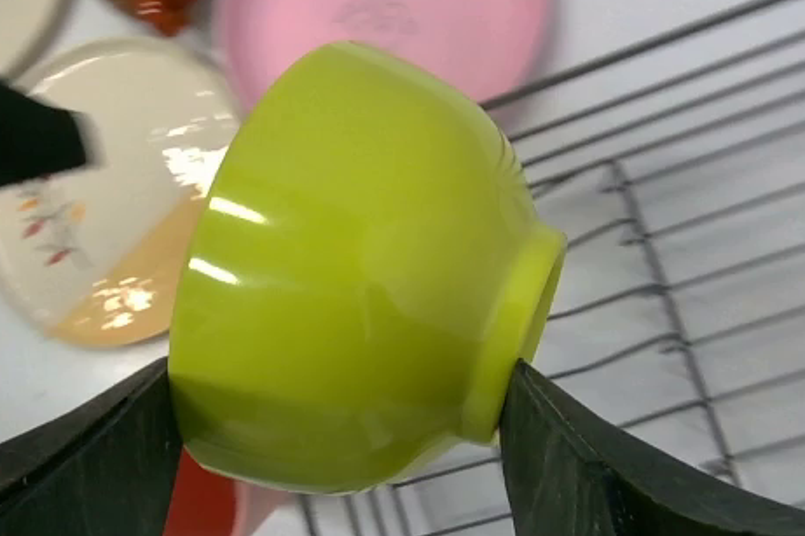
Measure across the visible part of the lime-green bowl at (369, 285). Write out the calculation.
Real size ≈ 9.0 cm
Edges: (295, 489), (438, 81)
Apparent size = √((438 - 295)² + (489 - 81)²) = 432 px
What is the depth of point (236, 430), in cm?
13.2
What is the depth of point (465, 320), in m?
0.127
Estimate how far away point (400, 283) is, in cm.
12.2
